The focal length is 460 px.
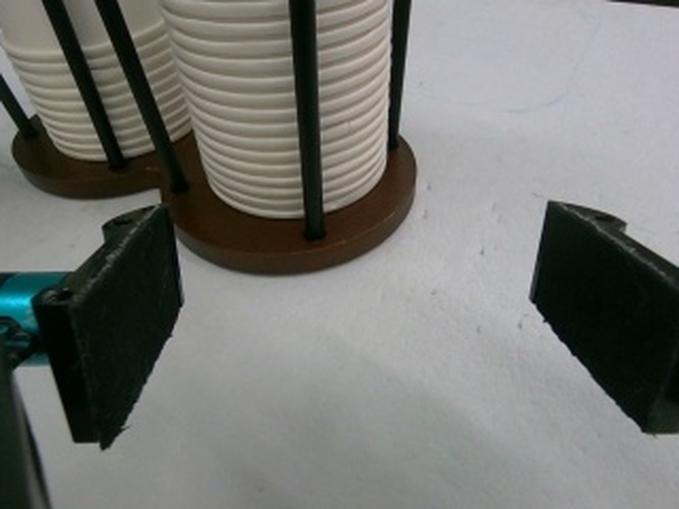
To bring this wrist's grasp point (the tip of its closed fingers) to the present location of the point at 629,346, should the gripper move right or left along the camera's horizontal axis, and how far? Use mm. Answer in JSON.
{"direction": "right", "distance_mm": 46}

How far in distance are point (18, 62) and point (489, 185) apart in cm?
20.0

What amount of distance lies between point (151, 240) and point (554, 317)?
0.283 ft

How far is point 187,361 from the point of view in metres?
0.140

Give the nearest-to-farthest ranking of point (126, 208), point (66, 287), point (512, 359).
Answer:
point (66, 287) < point (512, 359) < point (126, 208)

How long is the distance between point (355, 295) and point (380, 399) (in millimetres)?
39

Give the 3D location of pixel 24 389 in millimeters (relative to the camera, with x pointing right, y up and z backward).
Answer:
(-94, -40, -133)

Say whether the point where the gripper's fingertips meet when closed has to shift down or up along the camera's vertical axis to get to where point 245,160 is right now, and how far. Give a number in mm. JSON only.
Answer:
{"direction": "up", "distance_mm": 38}

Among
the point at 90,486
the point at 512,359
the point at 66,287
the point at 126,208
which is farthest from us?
the point at 126,208

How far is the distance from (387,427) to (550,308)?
0.052 m

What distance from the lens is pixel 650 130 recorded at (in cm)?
22.9

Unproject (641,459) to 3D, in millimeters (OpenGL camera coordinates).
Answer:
(74, -50, -116)

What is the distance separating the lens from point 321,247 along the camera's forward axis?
0.162 m

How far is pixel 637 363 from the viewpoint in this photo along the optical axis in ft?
0.261

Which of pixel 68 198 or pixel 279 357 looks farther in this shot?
pixel 68 198

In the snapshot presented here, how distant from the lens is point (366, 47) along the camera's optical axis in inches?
5.58

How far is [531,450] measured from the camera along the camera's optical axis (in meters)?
0.118

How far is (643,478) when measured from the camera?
4.43 inches

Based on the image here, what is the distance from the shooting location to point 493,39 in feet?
1.031

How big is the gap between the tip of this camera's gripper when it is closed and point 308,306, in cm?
4.6

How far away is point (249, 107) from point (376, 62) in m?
0.045

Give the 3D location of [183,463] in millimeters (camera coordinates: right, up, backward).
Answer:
(-41, -55, -118)

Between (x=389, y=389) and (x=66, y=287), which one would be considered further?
(x=389, y=389)

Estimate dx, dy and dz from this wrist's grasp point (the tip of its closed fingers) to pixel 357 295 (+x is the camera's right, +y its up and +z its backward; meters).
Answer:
(0.002, -0.008, -0.045)

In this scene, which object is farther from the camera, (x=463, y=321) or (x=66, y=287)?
(x=463, y=321)

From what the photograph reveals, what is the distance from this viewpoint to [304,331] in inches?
5.78

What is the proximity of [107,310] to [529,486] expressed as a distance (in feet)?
0.338
